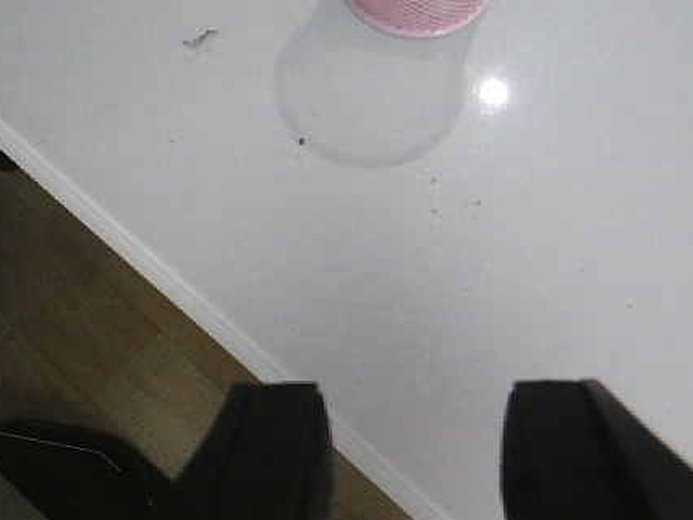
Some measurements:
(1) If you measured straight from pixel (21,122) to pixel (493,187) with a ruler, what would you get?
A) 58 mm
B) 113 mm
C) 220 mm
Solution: C)
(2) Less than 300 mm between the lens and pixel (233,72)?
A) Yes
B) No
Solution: B)
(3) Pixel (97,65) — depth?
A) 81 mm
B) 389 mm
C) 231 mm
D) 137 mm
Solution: B)
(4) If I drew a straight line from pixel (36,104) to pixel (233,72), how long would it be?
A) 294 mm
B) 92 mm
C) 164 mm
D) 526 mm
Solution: B)
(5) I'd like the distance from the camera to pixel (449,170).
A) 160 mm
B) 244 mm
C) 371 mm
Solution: C)
